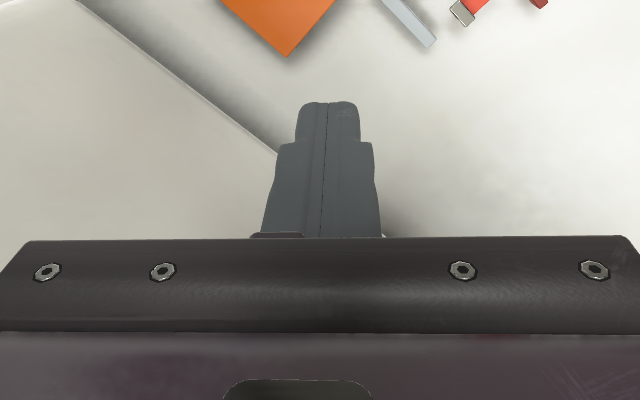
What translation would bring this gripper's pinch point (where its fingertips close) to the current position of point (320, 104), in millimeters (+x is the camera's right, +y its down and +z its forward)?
(-3, -6, -8)

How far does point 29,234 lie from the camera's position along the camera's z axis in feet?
0.857

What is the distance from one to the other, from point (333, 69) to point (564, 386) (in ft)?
1.549

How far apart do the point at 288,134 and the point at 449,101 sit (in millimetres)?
198

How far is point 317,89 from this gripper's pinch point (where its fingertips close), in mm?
362

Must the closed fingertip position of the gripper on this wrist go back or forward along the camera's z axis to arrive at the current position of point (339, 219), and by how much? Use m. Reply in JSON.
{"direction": "back", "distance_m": 0.060}

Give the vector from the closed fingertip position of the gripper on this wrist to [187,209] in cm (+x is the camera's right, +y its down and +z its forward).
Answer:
(-11.5, 3.5, 20.4)

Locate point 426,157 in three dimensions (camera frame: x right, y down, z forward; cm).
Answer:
(13.6, -5.4, 55.5)

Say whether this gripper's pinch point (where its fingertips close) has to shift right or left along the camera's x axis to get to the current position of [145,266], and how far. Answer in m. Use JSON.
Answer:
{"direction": "left", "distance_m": 0.034}

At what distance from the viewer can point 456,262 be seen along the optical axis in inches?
2.86

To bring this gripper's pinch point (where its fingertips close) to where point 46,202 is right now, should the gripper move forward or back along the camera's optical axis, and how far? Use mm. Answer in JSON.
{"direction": "forward", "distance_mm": 120}

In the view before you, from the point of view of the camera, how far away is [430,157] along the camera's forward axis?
55.5cm

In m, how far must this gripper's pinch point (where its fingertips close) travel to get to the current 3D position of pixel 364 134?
0.386

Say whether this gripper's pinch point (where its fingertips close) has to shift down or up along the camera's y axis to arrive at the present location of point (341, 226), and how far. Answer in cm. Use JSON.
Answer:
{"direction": "down", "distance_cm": 3.4}

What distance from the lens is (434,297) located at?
0.067 metres

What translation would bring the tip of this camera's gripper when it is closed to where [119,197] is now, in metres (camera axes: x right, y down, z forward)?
(-0.154, 0.026, 0.163)

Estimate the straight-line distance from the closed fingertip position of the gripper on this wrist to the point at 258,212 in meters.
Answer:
0.281

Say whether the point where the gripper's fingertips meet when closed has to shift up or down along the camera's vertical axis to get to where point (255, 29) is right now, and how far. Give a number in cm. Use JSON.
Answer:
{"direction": "up", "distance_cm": 14.4}

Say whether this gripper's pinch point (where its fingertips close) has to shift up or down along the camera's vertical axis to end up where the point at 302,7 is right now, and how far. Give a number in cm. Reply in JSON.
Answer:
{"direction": "up", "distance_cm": 15.9}

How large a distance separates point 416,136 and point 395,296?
492 millimetres
